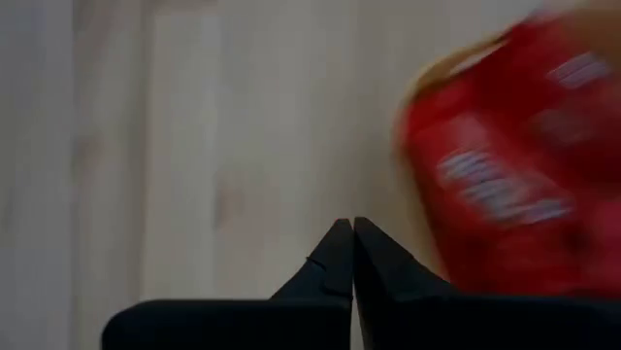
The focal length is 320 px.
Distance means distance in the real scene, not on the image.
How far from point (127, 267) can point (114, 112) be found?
96 millimetres

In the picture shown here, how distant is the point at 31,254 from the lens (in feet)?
0.649

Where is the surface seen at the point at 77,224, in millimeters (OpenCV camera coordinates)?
(-148, 29, 195)

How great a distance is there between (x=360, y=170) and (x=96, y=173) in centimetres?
16.2

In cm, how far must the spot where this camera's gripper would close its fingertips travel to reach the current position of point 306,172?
7.7

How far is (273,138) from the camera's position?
183mm

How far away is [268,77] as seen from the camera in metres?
0.183

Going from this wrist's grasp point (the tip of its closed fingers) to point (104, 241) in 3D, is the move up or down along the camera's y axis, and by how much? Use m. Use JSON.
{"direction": "down", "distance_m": 0.021}

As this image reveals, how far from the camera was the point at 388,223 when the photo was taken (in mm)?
178

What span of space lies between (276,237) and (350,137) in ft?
0.236

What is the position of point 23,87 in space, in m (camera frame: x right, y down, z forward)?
(-0.183, -0.056, 0.197)

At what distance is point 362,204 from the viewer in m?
0.179

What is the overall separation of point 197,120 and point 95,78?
0.071 metres

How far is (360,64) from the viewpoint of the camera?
0.179m

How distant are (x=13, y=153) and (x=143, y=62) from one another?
10.3cm

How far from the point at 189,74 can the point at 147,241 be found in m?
0.104

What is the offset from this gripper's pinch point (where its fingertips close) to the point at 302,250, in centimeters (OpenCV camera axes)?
(-1.7, 2.4, 7.3)

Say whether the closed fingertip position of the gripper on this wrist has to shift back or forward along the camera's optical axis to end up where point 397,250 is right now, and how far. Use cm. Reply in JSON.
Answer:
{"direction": "back", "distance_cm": 3.0}

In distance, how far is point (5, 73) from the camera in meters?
0.198

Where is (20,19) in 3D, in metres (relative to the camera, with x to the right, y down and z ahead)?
(-0.184, -0.099, 0.196)

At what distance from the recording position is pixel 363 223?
102mm

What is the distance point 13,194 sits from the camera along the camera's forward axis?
198 millimetres
